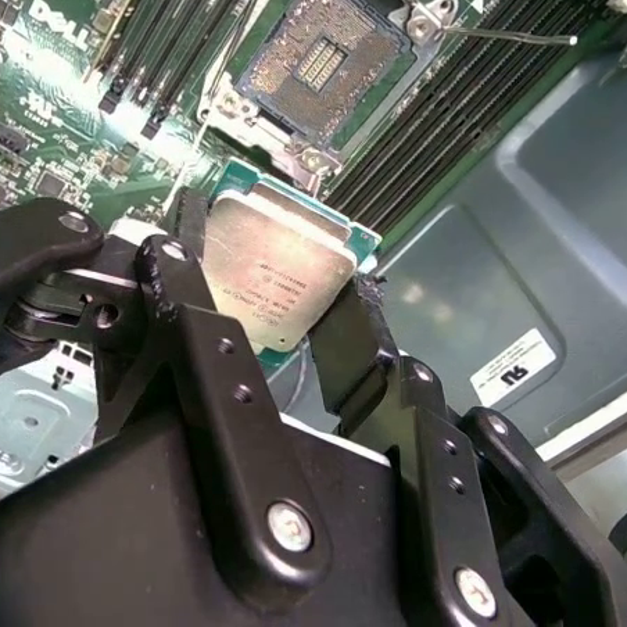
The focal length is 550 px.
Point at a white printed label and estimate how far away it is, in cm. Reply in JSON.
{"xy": [529, 355], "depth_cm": 18.8}
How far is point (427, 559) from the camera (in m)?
0.070
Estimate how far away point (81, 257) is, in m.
0.104
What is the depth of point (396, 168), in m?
0.262
